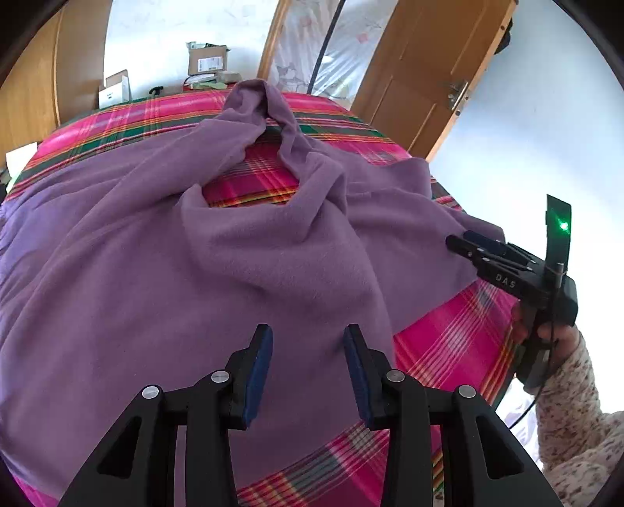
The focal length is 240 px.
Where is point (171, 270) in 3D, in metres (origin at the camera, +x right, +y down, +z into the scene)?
(-0.098, 0.002, 0.149)

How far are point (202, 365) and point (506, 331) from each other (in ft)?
1.12

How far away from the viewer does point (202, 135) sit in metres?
0.18

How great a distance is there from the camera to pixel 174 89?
3.005 feet

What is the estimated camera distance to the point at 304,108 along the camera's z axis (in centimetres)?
45.6

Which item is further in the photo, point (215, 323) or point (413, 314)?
point (413, 314)

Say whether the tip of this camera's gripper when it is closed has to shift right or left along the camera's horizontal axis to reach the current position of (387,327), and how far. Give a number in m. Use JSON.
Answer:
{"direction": "right", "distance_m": 0.053}

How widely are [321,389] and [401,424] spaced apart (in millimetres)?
87

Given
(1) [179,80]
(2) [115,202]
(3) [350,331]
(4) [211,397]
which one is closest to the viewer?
(4) [211,397]

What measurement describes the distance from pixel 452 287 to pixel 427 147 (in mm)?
1063

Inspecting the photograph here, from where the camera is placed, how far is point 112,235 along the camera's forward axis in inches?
5.39

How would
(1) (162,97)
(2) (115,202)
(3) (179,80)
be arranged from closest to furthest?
1. (2) (115,202)
2. (1) (162,97)
3. (3) (179,80)

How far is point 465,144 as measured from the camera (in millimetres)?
1036

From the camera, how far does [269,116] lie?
0.26 m

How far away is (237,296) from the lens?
0.15 metres

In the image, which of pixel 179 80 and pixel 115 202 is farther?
pixel 179 80

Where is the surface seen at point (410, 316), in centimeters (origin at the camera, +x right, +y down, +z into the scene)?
(8.9, 4.3, 19.6)

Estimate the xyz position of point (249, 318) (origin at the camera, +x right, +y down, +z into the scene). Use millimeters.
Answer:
(-38, 32, 145)

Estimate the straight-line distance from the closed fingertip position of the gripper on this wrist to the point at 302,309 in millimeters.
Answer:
21

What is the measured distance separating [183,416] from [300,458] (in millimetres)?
89

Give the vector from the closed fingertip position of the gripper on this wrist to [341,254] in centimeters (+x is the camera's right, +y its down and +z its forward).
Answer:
(2.0, -4.4, 2.7)

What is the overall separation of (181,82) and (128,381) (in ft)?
4.94

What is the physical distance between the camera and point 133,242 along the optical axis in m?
0.14

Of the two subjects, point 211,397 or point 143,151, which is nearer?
point 211,397

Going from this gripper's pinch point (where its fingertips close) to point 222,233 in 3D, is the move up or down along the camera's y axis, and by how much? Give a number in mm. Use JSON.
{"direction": "up", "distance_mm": 57}

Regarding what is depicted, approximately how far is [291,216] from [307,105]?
479mm

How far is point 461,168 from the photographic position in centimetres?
110.1
